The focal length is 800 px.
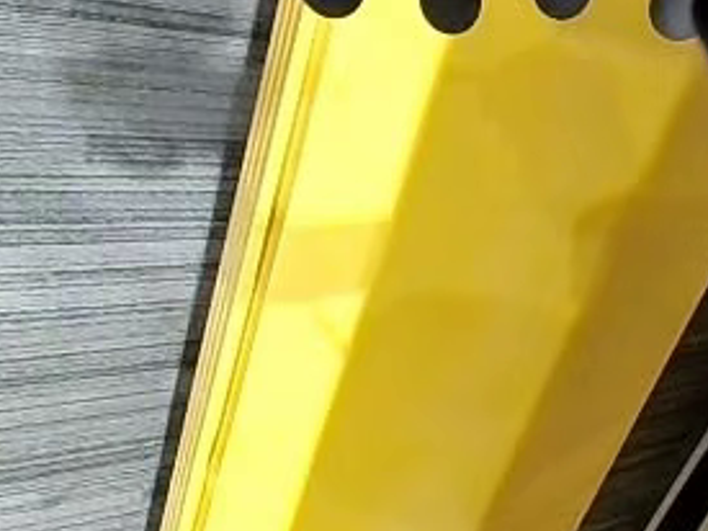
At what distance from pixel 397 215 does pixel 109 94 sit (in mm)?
275

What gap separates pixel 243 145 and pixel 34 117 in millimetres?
167

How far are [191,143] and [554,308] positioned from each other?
1.142 feet

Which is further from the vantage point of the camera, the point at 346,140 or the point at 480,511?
the point at 480,511

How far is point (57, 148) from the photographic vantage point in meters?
0.695

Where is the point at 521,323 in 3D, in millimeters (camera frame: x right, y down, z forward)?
(143, 50, 680)

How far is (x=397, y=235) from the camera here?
572 millimetres

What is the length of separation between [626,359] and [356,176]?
0.393 metres

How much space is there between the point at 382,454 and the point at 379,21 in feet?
1.273

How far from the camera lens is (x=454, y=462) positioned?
758 mm

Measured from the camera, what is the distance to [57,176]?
0.710 metres

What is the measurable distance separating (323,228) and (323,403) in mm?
164

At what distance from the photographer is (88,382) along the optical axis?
2.763ft

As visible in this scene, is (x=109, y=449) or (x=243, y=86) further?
(x=109, y=449)

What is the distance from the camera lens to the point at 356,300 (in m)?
0.596

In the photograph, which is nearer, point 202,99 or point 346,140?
point 346,140

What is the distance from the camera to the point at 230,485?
661 mm

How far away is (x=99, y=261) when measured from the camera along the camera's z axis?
0.770m

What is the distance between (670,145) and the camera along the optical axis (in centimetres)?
62.3

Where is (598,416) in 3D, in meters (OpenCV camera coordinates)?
(0.251, 0.156, 0.816)

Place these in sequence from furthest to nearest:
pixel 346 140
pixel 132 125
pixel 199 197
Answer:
pixel 199 197 > pixel 132 125 > pixel 346 140

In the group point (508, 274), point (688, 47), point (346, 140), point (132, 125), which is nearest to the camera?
point (346, 140)

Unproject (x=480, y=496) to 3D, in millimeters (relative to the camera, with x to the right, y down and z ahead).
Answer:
(126, 226, 810)
